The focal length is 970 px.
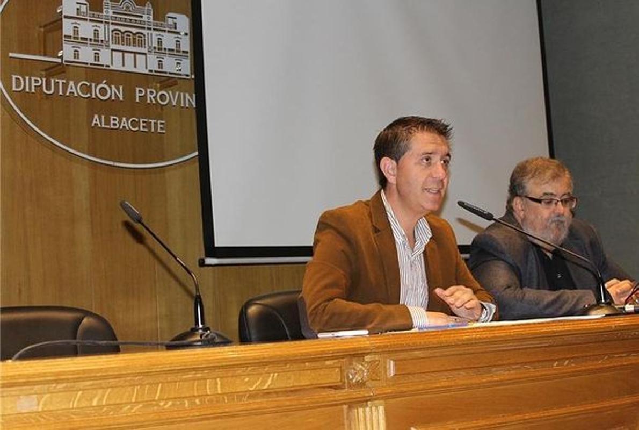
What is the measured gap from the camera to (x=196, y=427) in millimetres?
1618

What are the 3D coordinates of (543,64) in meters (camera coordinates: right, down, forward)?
(1.17, -0.79, 5.08)

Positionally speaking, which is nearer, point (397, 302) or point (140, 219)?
point (140, 219)

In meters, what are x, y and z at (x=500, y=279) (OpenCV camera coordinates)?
(0.64, 0.23, 3.41)

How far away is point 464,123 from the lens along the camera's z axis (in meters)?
4.70

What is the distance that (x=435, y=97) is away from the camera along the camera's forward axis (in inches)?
182

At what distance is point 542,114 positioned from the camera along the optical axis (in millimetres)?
5051

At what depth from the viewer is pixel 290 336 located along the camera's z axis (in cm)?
286

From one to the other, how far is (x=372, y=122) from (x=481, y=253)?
3.35 feet

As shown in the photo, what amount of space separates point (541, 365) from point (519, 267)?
1338mm

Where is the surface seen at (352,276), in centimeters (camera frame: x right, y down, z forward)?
(10, 18, 286)

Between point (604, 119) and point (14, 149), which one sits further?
point (604, 119)

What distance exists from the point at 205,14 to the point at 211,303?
3.91 ft

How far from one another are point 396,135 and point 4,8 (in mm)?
1581

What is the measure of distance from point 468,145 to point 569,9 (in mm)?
1075

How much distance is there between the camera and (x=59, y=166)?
3.69 m

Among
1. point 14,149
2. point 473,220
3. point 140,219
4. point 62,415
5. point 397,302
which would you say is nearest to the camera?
point 62,415

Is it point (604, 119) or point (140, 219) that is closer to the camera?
point (140, 219)

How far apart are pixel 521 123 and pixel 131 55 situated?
2081 millimetres

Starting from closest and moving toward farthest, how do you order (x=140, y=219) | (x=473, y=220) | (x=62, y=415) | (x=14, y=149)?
(x=62, y=415) < (x=140, y=219) < (x=14, y=149) < (x=473, y=220)

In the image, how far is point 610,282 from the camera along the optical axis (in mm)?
3352

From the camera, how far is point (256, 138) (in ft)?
13.0

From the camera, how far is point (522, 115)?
4.96 m
